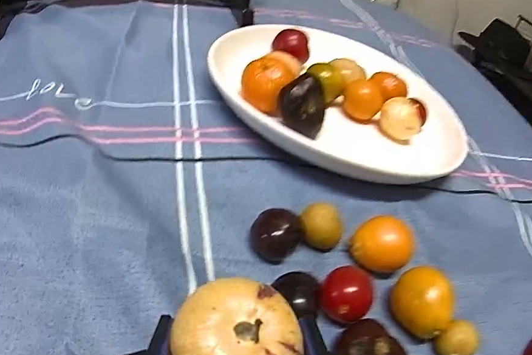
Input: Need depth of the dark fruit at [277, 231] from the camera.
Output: 20.8cm from the camera.
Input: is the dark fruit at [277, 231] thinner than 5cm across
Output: yes
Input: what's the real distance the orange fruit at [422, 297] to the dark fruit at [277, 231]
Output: Roughly 9.0cm.
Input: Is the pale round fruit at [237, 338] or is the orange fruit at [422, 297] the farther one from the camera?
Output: The orange fruit.
